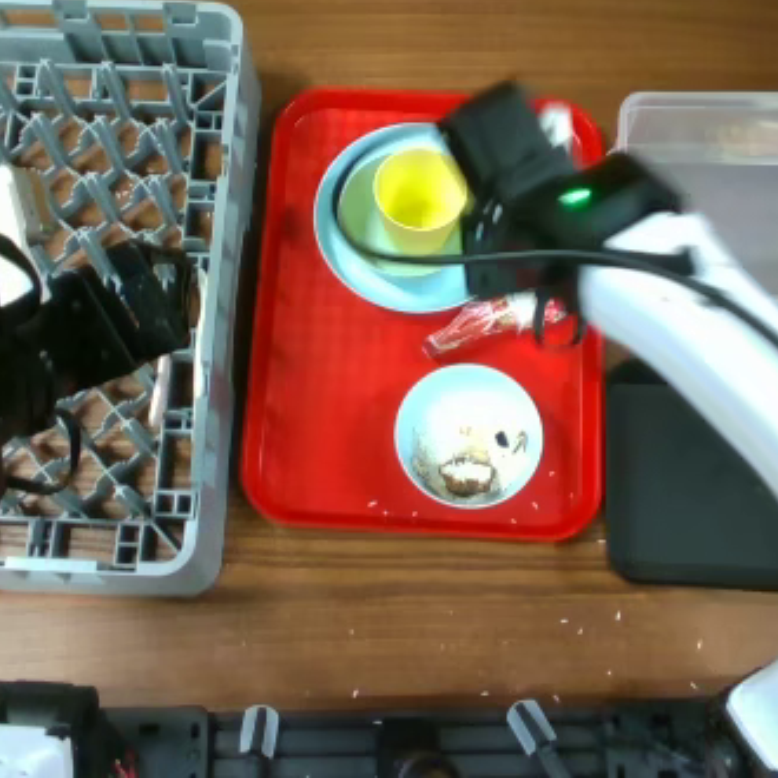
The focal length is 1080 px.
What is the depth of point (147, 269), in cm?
60.1
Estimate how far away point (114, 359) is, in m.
0.600
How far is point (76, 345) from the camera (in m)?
0.596
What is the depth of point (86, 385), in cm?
61.4
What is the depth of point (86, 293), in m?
0.587
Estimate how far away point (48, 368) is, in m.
0.572
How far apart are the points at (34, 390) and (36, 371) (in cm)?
1.0
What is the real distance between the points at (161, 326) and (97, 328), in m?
0.035
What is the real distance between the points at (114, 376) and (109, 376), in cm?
0.3
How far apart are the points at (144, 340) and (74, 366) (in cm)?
4.3
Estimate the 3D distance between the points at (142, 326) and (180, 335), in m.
0.022
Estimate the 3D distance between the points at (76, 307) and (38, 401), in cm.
5.9
